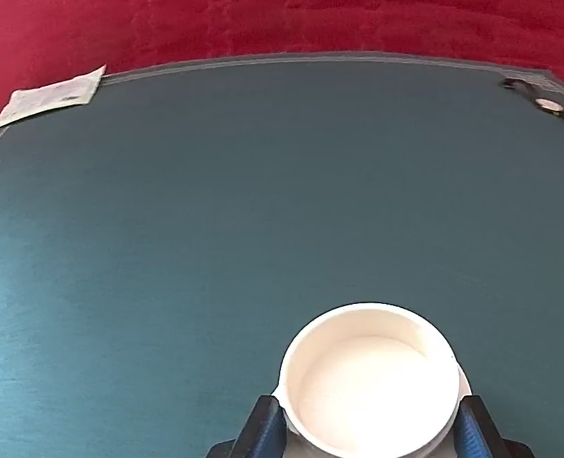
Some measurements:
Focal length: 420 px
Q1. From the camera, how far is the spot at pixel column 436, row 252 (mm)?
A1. Roughly 212 mm from the viewpoint.

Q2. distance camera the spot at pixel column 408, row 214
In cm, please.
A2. 23.9 cm.

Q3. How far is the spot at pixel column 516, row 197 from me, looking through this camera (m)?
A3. I'd estimate 0.254 m.

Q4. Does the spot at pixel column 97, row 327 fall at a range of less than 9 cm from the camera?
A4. No

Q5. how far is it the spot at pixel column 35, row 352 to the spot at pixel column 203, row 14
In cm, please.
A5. 46.7 cm or so.

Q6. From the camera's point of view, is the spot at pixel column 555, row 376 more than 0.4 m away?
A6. No

